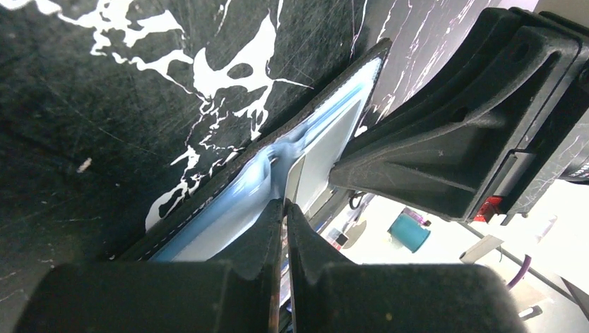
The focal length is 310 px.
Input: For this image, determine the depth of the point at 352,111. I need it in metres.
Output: Looks like 0.157 metres.
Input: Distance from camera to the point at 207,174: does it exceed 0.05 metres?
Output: yep
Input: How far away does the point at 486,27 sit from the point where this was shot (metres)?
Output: I'd estimate 0.155 metres.
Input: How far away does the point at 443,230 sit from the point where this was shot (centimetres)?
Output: The point at 443,230 sits about 257.1 centimetres away.
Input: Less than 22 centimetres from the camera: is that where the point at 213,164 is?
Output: yep
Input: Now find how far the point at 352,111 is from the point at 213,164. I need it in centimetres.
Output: My estimate is 8.5 centimetres.
